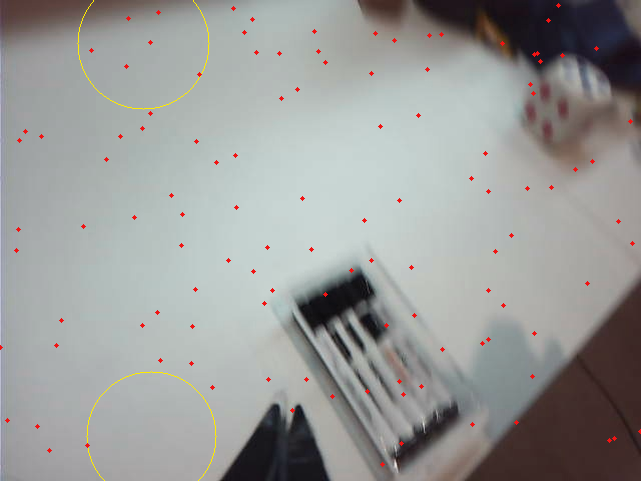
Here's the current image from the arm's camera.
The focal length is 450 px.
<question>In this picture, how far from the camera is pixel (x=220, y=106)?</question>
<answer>Approximately 19.9 inches</answer>
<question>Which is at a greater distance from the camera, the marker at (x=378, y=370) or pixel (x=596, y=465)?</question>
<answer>Pixel (x=596, y=465)</answer>
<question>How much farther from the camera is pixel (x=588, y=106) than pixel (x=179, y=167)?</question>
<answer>Approximately 5.0 inches</answer>
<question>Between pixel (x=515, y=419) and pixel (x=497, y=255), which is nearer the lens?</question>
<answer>Pixel (x=515, y=419)</answer>
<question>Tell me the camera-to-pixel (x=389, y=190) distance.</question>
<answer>Approximately 20.0 inches</answer>
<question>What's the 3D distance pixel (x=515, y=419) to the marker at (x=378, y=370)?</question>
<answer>Approximately 5.3 inches</answer>
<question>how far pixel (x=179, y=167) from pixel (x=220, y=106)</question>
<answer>Approximately 3.9 inches</answer>
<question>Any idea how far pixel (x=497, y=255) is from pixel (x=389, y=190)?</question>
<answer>Approximately 5.4 inches</answer>
